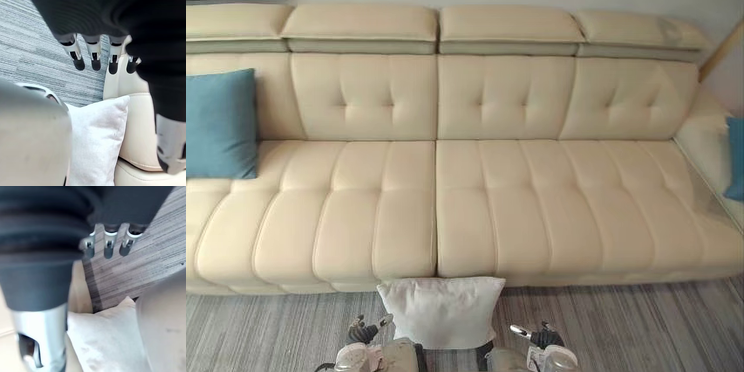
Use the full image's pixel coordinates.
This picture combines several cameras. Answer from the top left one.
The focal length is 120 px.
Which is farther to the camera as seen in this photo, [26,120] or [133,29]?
[26,120]

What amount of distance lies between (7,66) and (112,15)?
0.585 meters

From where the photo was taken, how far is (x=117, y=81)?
20.22 inches

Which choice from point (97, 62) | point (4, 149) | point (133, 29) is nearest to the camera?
point (133, 29)

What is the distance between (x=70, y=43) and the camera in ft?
0.409

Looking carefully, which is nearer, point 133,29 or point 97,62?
point 133,29

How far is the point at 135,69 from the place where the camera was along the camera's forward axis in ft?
0.548

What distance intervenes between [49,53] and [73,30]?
54.7 cm

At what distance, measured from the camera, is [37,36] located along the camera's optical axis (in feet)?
1.860

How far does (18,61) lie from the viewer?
0.532 meters

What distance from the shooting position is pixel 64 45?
126 mm

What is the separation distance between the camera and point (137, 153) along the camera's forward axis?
0.322 metres

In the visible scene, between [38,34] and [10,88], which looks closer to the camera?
[10,88]

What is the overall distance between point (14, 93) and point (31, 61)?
0.458 m

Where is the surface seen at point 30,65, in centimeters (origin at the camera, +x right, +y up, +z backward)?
(-26.2, 11.3, -54.3)

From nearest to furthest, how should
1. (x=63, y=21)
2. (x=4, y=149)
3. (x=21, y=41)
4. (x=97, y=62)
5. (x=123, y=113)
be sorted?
(x=63, y=21), (x=4, y=149), (x=97, y=62), (x=123, y=113), (x=21, y=41)

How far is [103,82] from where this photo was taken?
0.646m

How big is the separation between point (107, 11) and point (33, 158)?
0.172m

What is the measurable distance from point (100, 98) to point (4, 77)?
16.05 inches

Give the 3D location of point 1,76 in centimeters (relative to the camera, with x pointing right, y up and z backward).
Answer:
(-35.2, 6.4, -51.0)

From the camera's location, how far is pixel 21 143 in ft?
0.463

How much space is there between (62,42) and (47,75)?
0.477m

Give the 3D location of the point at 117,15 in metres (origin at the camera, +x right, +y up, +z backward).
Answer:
(0.011, 0.034, -0.051)
